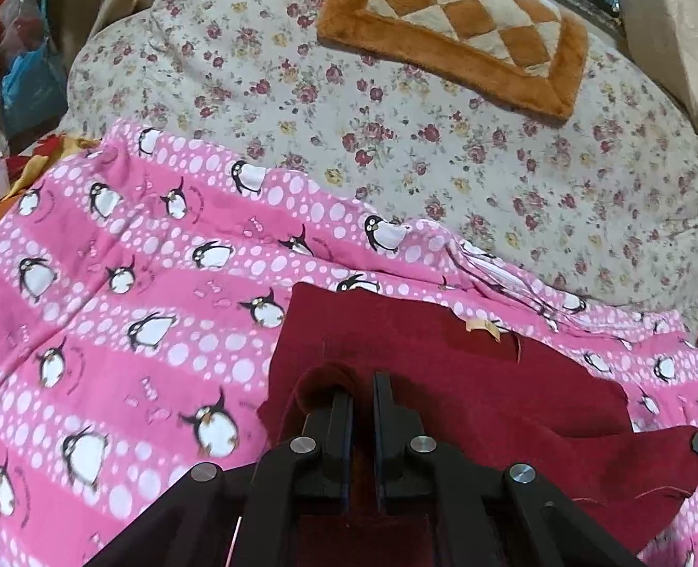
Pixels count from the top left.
How far back from the lens is the point at x=445, y=105?
Approximately 38.5 centimetres.
Which of the two, the penguin sheet at x=105, y=263 or the point at x=199, y=353, is further from the camera?
The penguin sheet at x=105, y=263.
